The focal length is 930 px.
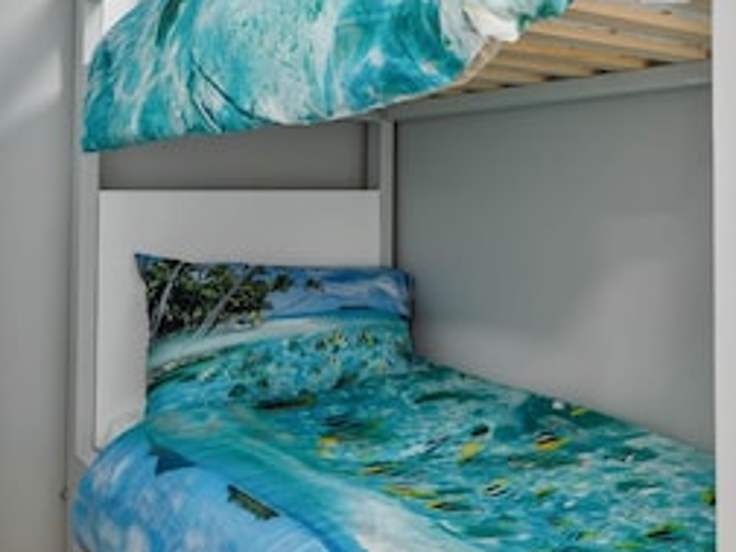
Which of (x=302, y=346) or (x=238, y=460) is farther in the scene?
(x=302, y=346)

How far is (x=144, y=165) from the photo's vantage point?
8.26 feet

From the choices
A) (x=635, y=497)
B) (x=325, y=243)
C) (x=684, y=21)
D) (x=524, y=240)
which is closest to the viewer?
(x=684, y=21)

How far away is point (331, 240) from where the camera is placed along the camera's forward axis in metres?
2.62

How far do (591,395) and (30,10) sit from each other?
161cm

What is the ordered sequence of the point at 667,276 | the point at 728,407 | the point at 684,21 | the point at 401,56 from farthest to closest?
1. the point at 667,276
2. the point at 684,21
3. the point at 401,56
4. the point at 728,407

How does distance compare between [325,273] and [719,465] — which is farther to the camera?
[325,273]

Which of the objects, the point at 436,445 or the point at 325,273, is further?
the point at 325,273

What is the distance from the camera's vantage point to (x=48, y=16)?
2447 mm

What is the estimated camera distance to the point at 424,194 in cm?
256

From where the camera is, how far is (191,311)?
2.29 metres

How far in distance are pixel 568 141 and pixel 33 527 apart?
159 centimetres

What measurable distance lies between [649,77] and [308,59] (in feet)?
2.89

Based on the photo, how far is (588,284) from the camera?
1.96 metres

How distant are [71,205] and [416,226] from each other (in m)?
0.85

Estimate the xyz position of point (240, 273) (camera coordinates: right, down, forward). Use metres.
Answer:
(-0.29, -0.01, 2.36)

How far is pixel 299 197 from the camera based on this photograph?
2.58m

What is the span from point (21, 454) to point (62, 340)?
0.28 meters

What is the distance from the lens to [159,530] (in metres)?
1.68

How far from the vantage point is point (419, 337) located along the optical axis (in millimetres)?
2586

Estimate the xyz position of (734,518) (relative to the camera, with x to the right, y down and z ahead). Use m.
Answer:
(0.25, 0.17, 0.60)

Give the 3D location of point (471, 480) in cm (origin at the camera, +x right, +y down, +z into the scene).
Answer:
(18, 35, 160)

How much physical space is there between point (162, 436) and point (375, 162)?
3.63 ft
